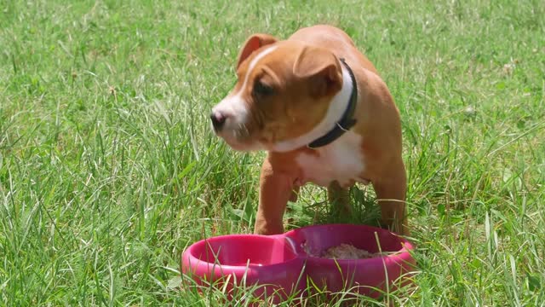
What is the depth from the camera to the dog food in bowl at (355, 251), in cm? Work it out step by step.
Edge pixels: (322, 254), (380, 254)
True size across the line of sight ≈ 20.7 cm
Size in the image = 380 - 322 = 58 px
Focal length ≈ 840 px
Distance from the camera = focal length × true size / size in the image = 840 × 20.7 / 58 = 299.8 cm
